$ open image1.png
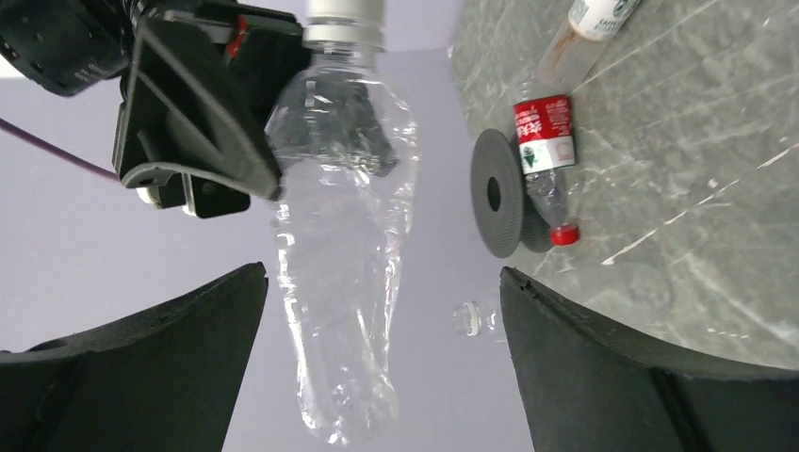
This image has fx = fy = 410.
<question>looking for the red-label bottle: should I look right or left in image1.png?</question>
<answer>right</answer>
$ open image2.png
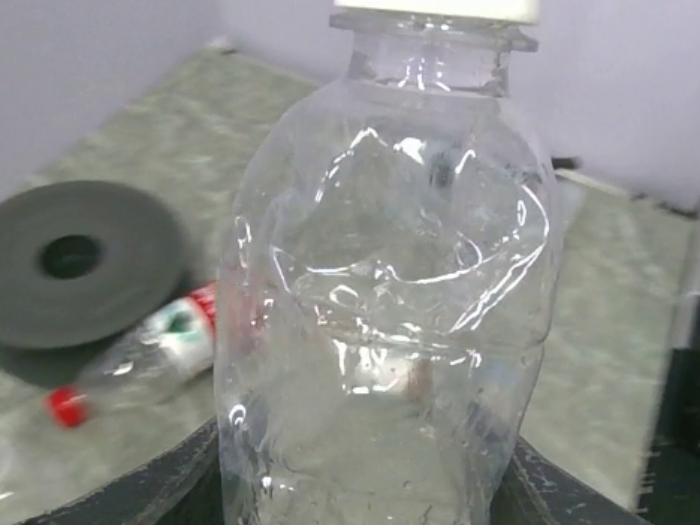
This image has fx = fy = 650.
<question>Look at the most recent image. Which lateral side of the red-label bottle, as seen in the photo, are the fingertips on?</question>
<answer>right</answer>
